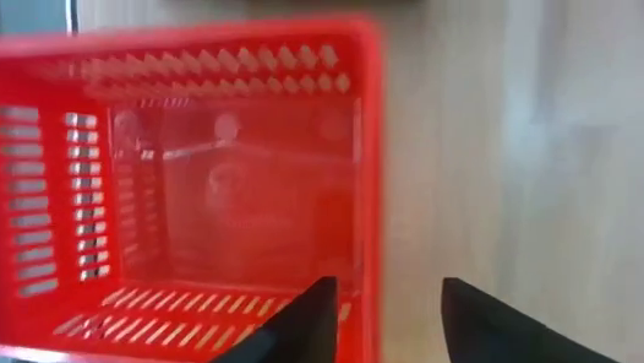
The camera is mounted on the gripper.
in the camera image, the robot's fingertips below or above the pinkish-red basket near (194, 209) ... below
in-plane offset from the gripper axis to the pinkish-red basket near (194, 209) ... left 0.114 metres, down 0.021 metres
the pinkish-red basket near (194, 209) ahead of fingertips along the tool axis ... 0.146 metres
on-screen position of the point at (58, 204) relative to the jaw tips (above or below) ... above
